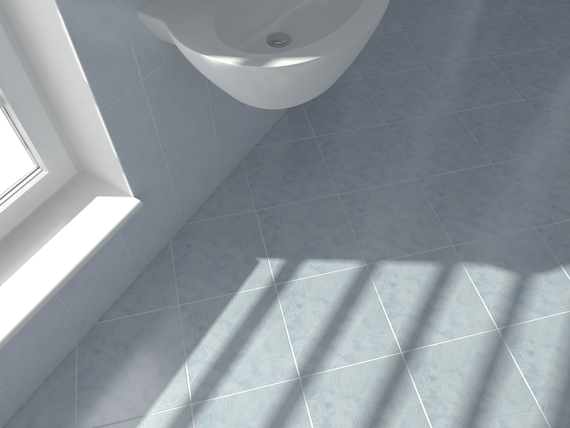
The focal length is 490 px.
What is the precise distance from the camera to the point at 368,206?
1.91 m

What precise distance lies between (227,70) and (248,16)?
0.34 meters

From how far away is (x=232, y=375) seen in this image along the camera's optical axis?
1.52m

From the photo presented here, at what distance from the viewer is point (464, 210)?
6.23 ft

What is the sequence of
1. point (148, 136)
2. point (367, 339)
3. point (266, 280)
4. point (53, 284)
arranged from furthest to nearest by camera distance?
point (266, 280)
point (367, 339)
point (148, 136)
point (53, 284)

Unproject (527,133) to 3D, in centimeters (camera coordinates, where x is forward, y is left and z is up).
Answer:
(215, -106, 35)

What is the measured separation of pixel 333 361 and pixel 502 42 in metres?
1.95

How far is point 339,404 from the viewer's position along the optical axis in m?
1.46

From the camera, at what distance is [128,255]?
162cm

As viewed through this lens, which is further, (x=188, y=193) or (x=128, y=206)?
(x=188, y=193)

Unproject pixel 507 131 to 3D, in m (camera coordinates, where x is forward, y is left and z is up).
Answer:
(2.16, -0.97, 0.36)

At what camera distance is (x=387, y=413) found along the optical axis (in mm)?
1449

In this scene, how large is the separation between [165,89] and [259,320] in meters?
0.78

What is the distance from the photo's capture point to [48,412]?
1458mm

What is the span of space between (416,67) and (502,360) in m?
1.48

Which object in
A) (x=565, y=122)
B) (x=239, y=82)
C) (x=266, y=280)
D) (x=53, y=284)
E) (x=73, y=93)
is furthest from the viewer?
(x=565, y=122)

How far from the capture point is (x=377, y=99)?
7.53ft

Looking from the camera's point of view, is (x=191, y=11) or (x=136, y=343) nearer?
(x=191, y=11)

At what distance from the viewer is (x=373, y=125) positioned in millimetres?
2188

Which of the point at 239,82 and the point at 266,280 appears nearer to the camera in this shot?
the point at 239,82

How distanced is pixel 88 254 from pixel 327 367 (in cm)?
79

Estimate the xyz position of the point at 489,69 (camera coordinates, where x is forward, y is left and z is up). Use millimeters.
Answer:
(2421, -1003, 709)

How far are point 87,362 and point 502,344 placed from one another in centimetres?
131
